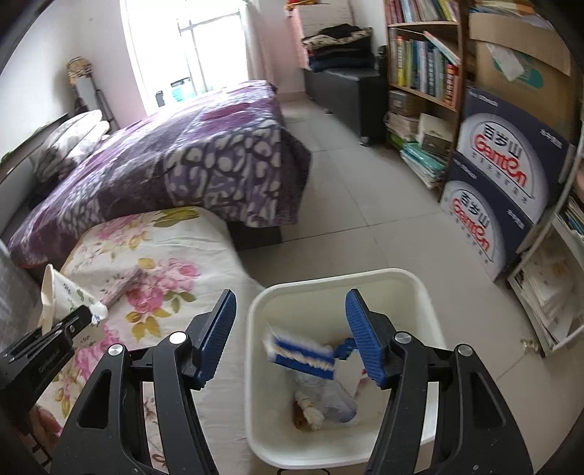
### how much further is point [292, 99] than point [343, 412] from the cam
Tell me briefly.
Point [292, 99] is farther from the camera than point [343, 412] by 174.3 cm.

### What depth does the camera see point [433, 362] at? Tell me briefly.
Seen from the camera, point [433, 362] lies at a depth of 6.1 cm.

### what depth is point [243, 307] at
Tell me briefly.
The distance between the lens and point [243, 307] is 27.0 cm.

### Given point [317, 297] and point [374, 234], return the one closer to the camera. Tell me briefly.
Comparing how far point [317, 297] and point [374, 234] are from the camera, the nearer is point [317, 297].

